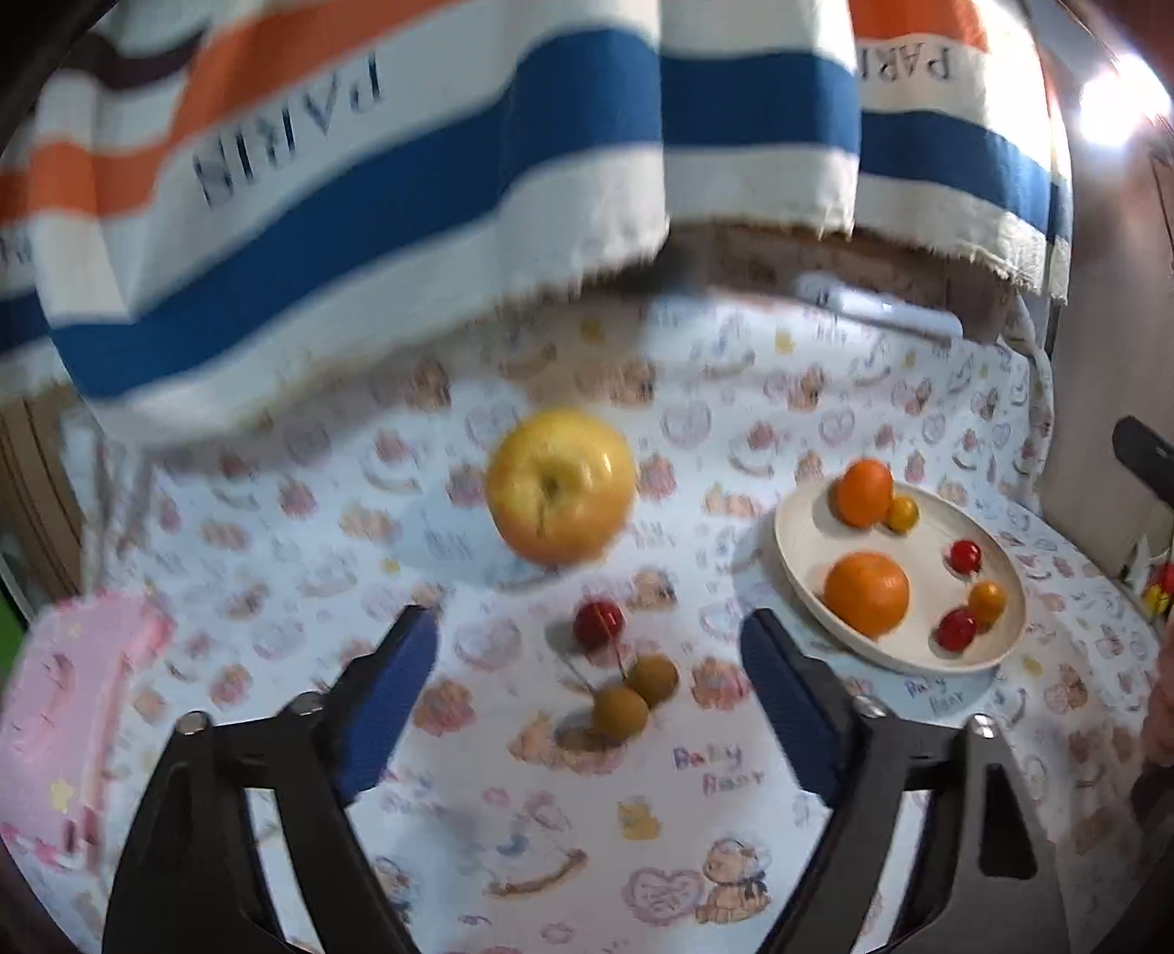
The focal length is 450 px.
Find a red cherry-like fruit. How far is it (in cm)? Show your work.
Location: (596, 621)
Edge pixels: (574, 635), (621, 611)
Span in the image = sqrt((621 - 574)**2 + (635 - 611)**2) = 53 px
Real span ~ 2.6 cm
Distance from the camera = focal length * real span / span in the image = 450 * 2.6 / 53 = 22.1 cm
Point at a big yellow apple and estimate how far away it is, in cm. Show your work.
Location: (560, 481)
Edge pixels: (517, 552), (604, 422)
Span in the image = sqrt((604 - 517)**2 + (552 - 422)**2) = 156 px
Real span ~ 8.9 cm
Distance from the camera = focal length * real span / span in the image = 450 * 8.9 / 156 = 25.7 cm
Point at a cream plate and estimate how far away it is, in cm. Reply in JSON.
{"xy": [808, 534], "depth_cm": 28.4}
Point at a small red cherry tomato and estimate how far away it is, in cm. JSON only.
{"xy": [963, 555], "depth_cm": 23.5}
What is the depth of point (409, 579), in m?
0.26
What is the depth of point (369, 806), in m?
0.14
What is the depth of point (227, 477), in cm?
25.9
